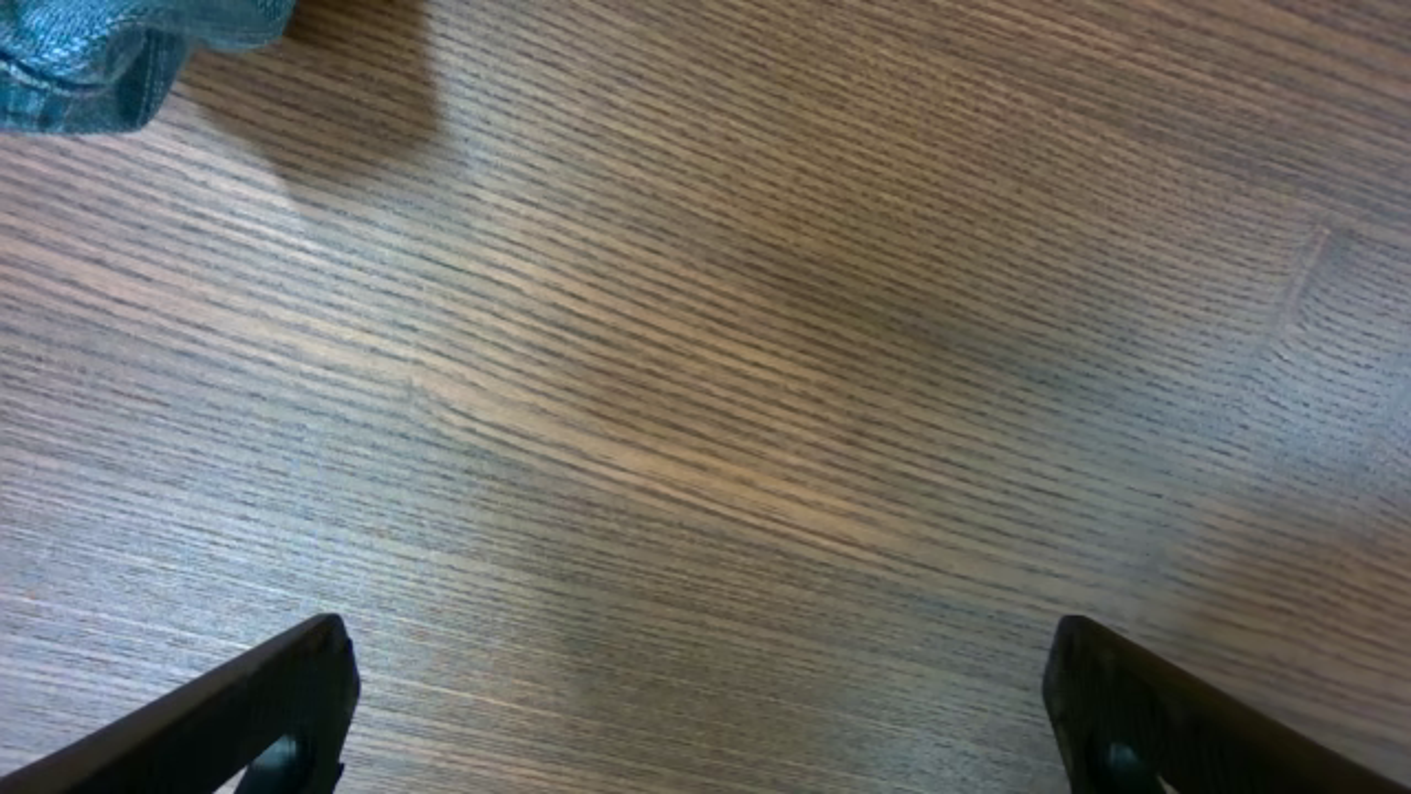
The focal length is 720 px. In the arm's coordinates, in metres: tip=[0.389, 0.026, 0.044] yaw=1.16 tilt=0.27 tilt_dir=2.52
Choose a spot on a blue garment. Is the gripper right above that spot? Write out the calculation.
Blue garment: at (95, 54)
Spot straight below the gripper: (685, 507)
Error right in the image ≈ -0.066 m
Error up in the image ≈ 0.072 m
Image right, in the arm's axes = (cos(yaw), sin(yaw)) = (cos(1.16), sin(1.16)) = (0.399, 0.917)
Image up, in the arm's axes = (-sin(yaw), cos(yaw)) = (-0.917, 0.399)
Move = error right * image right + error up * image up = -0.066 * (0.399, 0.917) + 0.072 * (-0.917, 0.399) = (-0.092, -0.032) m
Target = tip + move = (0.389, 0.026) + (-0.092, -0.032) = (0.297, -0.006) m
Distance to move = sqrt((-0.092)^2 + (-0.032)^2) = 0.097 m
Lined up (within 0.02 m)? 0.097 >= 0.02, so no
